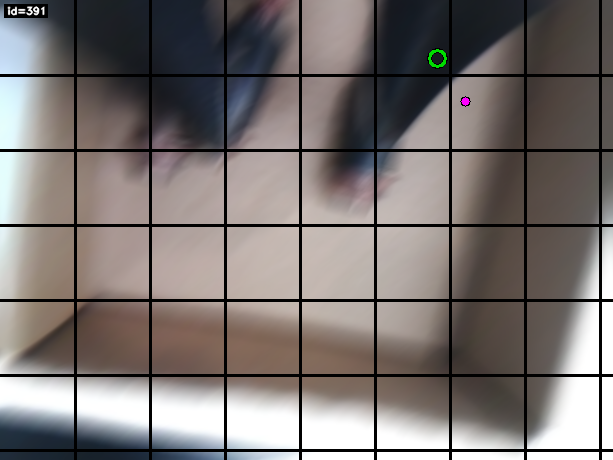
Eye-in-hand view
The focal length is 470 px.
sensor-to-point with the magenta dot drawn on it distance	16.5 centimetres
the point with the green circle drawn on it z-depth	8.0 centimetres
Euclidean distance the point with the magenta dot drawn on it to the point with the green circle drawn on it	9.4 centimetres
